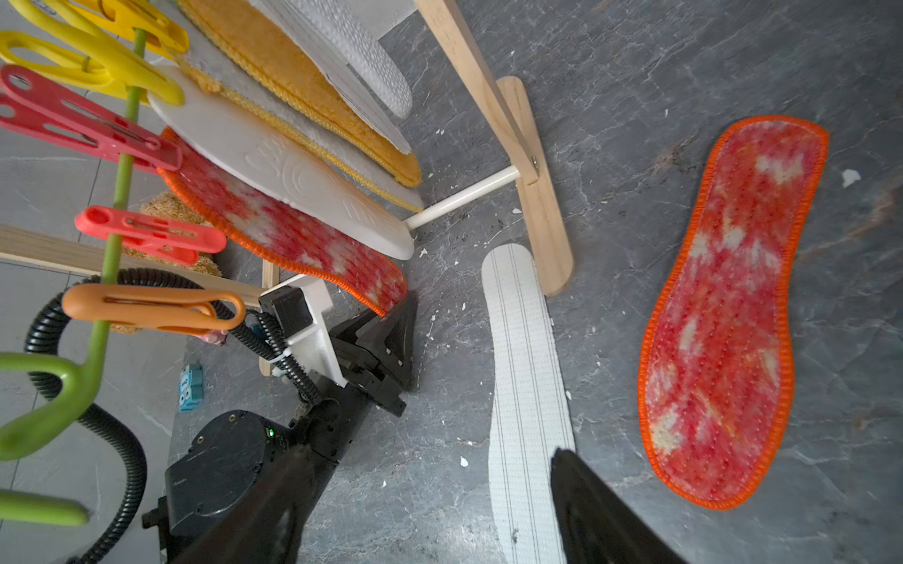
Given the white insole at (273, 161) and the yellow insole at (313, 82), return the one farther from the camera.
the yellow insole
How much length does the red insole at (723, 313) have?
0.248 m
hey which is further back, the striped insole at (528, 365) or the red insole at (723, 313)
the striped insole
